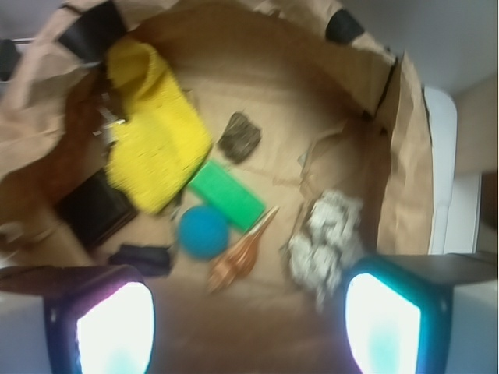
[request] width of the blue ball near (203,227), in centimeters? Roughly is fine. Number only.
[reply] 4
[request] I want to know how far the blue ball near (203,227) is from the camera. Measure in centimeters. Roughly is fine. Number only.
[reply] 19
